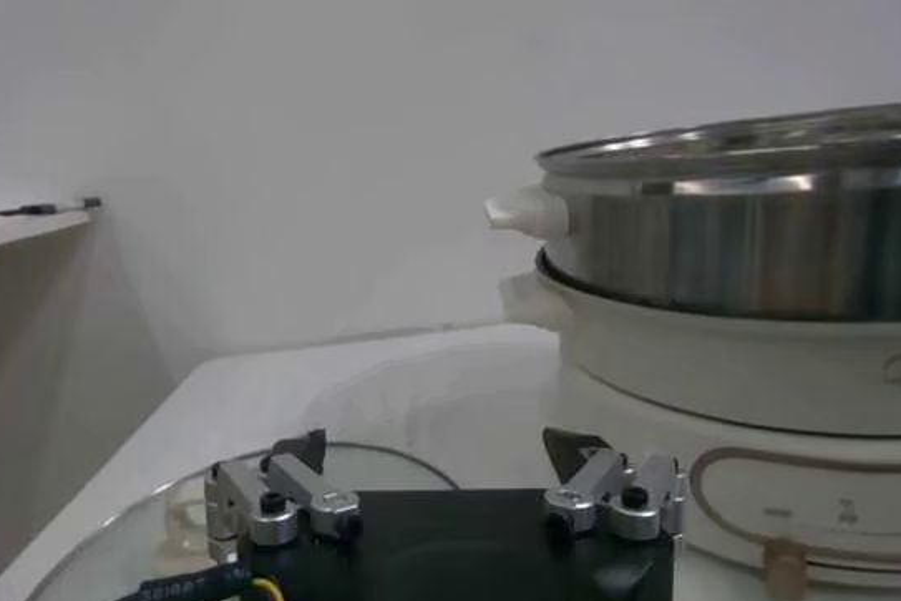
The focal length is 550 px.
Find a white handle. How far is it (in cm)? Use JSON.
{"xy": [530, 213], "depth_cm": 32.0}
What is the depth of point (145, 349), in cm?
71.4
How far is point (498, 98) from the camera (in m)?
0.614
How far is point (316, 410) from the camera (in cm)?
53.1
